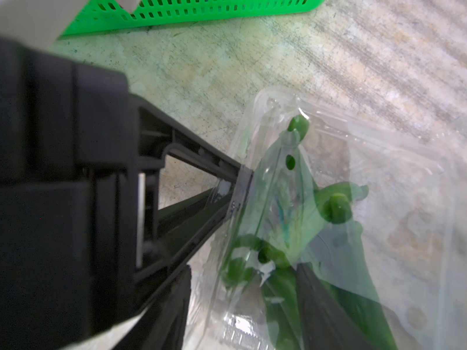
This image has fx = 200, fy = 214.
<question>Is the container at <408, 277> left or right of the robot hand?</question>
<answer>right</answer>
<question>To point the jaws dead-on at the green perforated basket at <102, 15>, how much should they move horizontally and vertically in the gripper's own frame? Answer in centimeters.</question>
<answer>12.1 cm to the left, 12.2 cm up</answer>
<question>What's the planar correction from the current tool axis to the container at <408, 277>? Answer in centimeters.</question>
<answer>13.4 cm to the right, 5.9 cm down</answer>
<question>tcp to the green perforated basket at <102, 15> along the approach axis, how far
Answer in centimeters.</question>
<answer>13.9 cm</answer>
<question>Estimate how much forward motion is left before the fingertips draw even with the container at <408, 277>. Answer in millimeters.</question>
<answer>44 mm</answer>
